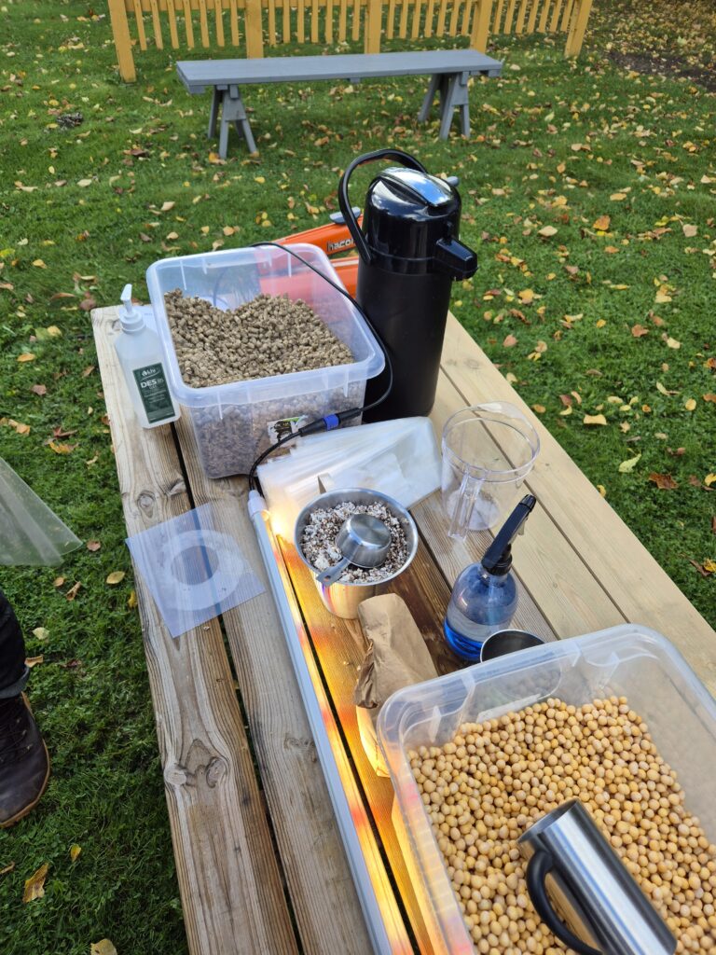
**How far is the blue spray bottle seen at [486, 589] to the brown paper bag seen at [388, 665] (mm)? Write numbers in words.**
One hundred thirty-three millimetres.

**Tell me which of the blue spray bottle seen at [486, 589] and the clear plastic storage box seen at [271, 396] sits nearer to the lens.**
The blue spray bottle.

**Work out how far the black vacuum flask seen at [406, 275] is from the camera's viewpoint. Use mm. Write numbers in words.**
One thousand forty-four millimetres.

**Which is the more distant of the white plastic bottle seen at [144, 366] and the brown paper bag seen at [388, 665]?**
The white plastic bottle.

**How far does the camera sit from the spot at [213, 593] (mm)? Write numbers in words.**
One thousand one millimetres.

**Order the spot at [97, 801] and the spot at [241, 610] by distance to the camera: which is closest?**
The spot at [241, 610].

**From this vantage point, how far off is the spot at [667, 663] (mm)? Write numbers in words.**
Eight hundred thirty-three millimetres.

